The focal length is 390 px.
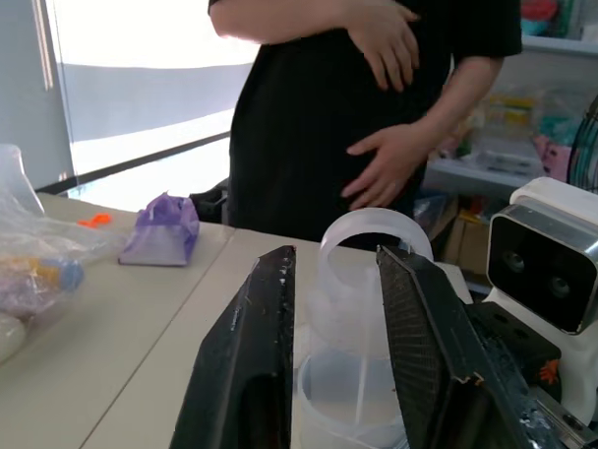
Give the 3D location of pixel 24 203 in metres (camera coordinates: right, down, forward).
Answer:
(-0.388, -0.030, 0.543)

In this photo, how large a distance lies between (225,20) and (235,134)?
0.203 meters

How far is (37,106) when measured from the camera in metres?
0.847

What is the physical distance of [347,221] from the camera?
168mm

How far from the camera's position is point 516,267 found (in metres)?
0.156

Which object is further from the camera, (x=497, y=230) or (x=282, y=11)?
(x=282, y=11)

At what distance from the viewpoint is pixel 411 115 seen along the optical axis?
2.072 ft

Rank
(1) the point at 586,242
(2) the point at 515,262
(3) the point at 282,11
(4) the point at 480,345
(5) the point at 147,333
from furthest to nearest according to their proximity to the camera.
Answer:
(3) the point at 282,11 → (5) the point at 147,333 → (2) the point at 515,262 → (1) the point at 586,242 → (4) the point at 480,345

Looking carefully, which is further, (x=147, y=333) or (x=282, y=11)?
(x=282, y=11)

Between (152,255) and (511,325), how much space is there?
1.592ft

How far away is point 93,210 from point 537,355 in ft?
2.308

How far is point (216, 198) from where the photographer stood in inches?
44.41

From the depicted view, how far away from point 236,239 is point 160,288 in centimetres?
18.1

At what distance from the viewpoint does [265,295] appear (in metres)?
0.074

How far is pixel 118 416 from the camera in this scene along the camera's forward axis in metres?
0.335

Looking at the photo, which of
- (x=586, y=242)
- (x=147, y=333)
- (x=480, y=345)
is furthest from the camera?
(x=147, y=333)

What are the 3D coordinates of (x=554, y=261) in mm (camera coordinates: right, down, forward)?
(92, 13, 138)

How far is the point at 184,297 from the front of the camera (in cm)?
49.7

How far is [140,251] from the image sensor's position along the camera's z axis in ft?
1.778

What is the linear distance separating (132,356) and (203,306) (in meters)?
0.108

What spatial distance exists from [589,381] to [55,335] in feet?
1.504

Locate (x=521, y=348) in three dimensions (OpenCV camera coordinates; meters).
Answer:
(0.087, 0.048, 0.149)

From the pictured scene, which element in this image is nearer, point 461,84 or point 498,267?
point 498,267
